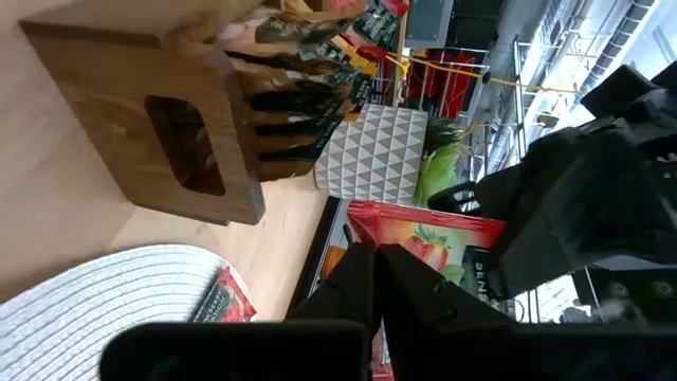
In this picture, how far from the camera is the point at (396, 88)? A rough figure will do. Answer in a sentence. Looking through the camera, the point at (396, 88) is about 87 in away.
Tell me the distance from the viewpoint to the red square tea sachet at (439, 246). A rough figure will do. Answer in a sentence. The camera is separated from the red square tea sachet at (439, 246) by 5 in.
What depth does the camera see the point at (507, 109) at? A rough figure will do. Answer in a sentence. Relative to the camera, the point at (507, 109) sits at a depth of 188 in.
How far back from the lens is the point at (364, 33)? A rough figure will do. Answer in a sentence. The distance between the camera and the point at (364, 33) comes out to 8 in.
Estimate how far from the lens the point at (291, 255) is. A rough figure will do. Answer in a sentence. The picture puts the point at (291, 255) at a depth of 16 in.
